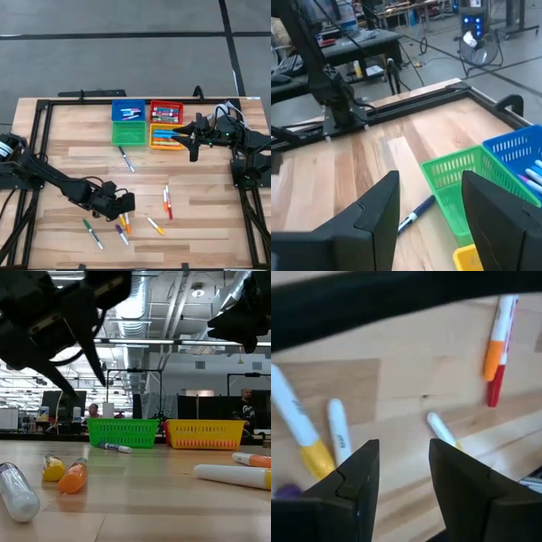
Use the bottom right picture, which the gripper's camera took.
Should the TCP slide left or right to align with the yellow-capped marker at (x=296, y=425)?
The answer is left.

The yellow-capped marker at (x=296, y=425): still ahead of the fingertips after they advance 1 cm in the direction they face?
yes

